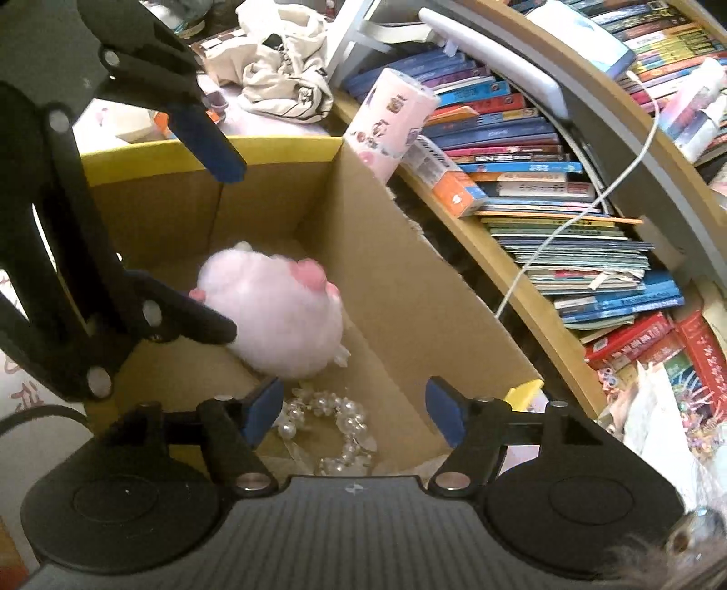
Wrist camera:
Prompt: Please give distance of the spot at pixel (272, 312) from the spot at pixel (507, 356).
A: 21.3 cm
B: 14.8 cm
Response: B

Prompt: Calculate the distance from the spot at pixel (219, 208) to the spot at pixel (302, 220).
A: 33.2 cm
B: 4.7 cm
C: 17.3 cm
D: 9.1 cm
Response: D

Prompt: Along the viewing direction, how far away is the spot at pixel (272, 312)?
A: 84.5 cm
B: 19.8 cm
C: 174.6 cm
D: 40.8 cm
Response: B

Prompt: How far is the spot at pixel (302, 220) from me, looking through this camera?
A: 17.3 cm
B: 9.7 cm
C: 30.6 cm
D: 5.5 cm
Response: C

Prompt: Tell me how much more distant the spot at pixel (316, 41) is than the spot at pixel (507, 356).
A: 9.7 cm
B: 23.1 cm
C: 6.2 cm
D: 14.9 cm
Response: B

